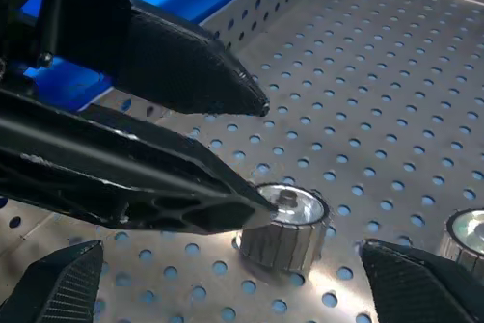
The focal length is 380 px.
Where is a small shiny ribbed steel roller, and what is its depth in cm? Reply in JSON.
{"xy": [283, 245], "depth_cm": 16.4}
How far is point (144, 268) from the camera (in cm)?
17.8
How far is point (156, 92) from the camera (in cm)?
13.1
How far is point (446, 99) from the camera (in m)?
0.242
